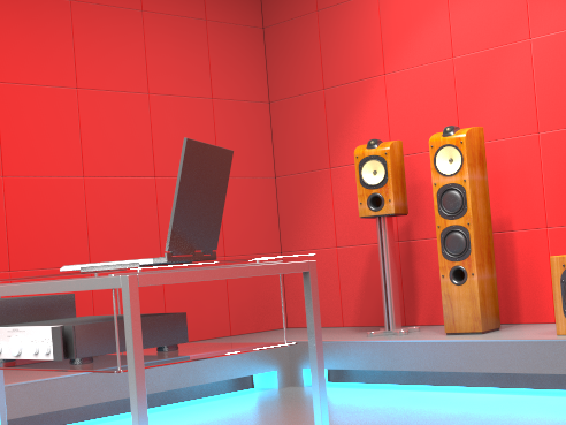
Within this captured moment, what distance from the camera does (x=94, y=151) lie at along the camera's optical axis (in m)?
5.80

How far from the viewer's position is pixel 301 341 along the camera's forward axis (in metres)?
5.52

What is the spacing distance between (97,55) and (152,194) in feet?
2.82

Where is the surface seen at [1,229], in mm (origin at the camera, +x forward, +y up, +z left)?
(5344, -91, 1471)

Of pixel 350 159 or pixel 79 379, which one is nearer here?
pixel 79 379

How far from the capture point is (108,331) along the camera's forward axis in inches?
93.7

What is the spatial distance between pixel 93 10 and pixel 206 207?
3677 millimetres

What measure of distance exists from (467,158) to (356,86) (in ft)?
4.56

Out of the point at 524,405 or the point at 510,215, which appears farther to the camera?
the point at 510,215

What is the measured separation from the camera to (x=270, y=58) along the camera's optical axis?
6786 millimetres

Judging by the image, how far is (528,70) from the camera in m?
5.40

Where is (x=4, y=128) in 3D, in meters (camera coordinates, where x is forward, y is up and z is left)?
(5.41, 0.44, 1.47)

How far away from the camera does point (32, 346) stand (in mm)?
2379

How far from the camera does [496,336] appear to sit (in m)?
4.81

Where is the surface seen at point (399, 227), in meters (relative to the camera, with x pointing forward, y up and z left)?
(6.04, -0.09, -0.69)

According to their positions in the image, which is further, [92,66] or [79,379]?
[92,66]

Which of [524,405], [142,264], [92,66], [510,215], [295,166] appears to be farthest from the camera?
[295,166]

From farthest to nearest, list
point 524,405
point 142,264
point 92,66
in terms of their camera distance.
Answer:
point 92,66 > point 524,405 > point 142,264

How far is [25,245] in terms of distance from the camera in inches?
214

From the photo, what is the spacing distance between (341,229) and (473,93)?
1.26 metres

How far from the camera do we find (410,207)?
5981 mm

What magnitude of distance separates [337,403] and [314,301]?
2.46 meters

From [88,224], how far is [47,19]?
115 centimetres
